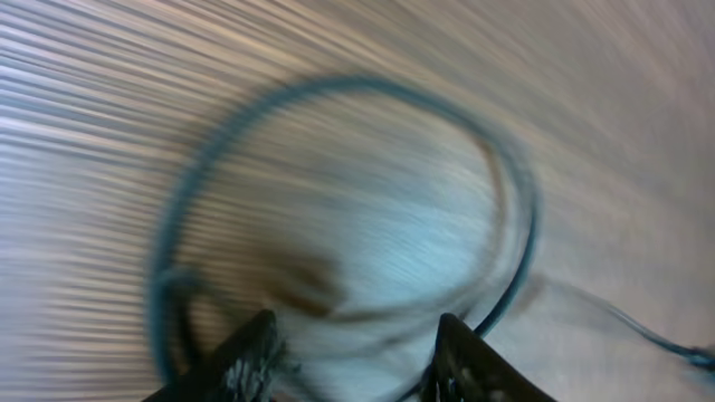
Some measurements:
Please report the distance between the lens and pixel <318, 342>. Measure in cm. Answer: 11 centimeters
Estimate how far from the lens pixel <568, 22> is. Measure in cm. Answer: 15 centimeters
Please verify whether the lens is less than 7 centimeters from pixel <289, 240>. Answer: No
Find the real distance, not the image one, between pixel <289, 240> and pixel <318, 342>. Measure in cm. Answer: 3 centimeters
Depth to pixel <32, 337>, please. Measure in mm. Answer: 74 millimeters
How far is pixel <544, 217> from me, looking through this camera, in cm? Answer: 16 centimeters
